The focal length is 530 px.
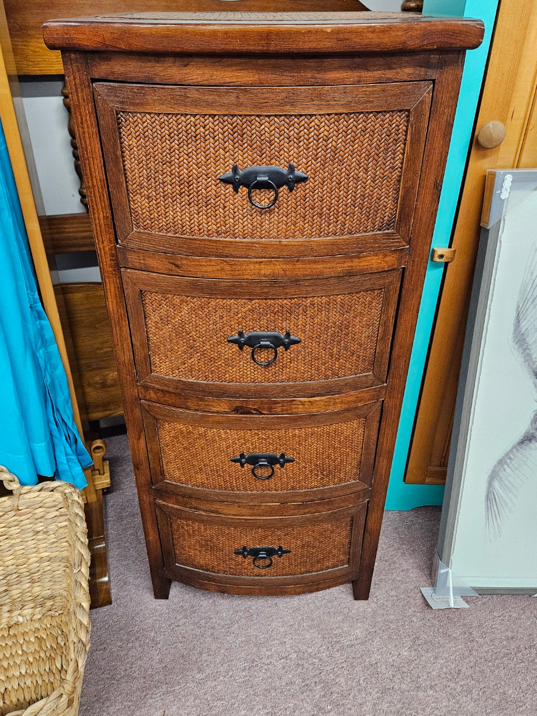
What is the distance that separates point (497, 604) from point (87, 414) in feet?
3.82

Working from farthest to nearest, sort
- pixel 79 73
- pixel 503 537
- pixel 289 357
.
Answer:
pixel 503 537
pixel 289 357
pixel 79 73

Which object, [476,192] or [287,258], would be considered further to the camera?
[476,192]

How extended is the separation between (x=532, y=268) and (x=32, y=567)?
1.16 meters

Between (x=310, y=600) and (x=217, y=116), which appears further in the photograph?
(x=310, y=600)

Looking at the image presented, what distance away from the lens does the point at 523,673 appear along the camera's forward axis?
1.13 meters

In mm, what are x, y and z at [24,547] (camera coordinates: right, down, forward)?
(-507, 393, 1095)

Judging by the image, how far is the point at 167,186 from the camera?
0.72m

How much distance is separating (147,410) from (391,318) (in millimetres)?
454

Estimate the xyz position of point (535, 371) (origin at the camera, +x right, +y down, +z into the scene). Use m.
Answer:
(0.54, 0.03, 1.08)

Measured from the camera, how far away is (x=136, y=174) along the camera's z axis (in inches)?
28.5

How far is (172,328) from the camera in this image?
0.84m

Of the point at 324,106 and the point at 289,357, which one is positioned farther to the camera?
the point at 289,357

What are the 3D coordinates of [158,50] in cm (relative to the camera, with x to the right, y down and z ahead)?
(-13, -38, 63)

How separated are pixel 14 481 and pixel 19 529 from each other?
11 centimetres

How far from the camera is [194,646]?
116 cm

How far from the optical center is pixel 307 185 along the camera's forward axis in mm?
722

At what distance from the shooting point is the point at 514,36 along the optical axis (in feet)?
2.97

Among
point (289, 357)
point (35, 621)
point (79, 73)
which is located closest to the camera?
point (79, 73)

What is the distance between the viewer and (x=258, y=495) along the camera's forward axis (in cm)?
102

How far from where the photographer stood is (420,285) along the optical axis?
0.83 meters

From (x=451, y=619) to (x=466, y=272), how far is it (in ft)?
2.58

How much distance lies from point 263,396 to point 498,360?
0.51 metres
